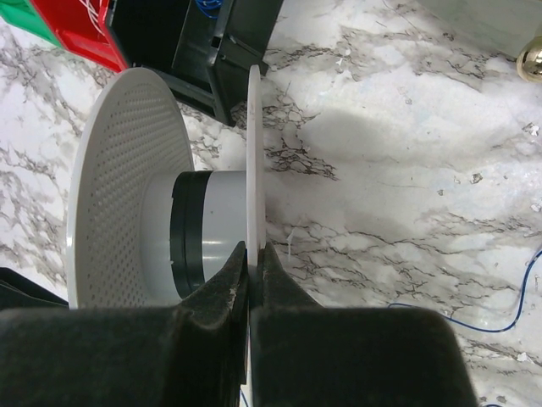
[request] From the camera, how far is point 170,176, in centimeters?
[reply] approximately 18.8 centimeters
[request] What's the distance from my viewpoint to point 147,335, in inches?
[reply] approximately 1.3 inches
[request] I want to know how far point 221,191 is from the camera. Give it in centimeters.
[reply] approximately 17.5 centimeters
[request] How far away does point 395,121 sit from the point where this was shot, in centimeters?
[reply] approximately 25.9 centimeters
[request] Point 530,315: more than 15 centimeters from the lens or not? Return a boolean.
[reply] true
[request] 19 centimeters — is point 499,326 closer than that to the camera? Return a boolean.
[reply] false
